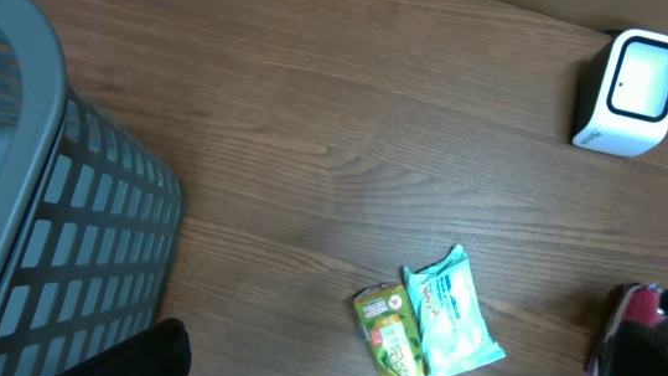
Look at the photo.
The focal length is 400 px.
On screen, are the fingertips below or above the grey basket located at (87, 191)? below
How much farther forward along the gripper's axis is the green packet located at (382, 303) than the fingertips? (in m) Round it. 0.26
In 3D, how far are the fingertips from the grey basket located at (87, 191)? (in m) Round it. 0.25
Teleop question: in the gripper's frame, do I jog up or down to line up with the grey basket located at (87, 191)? down
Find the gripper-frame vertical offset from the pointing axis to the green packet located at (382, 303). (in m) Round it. down 0.21
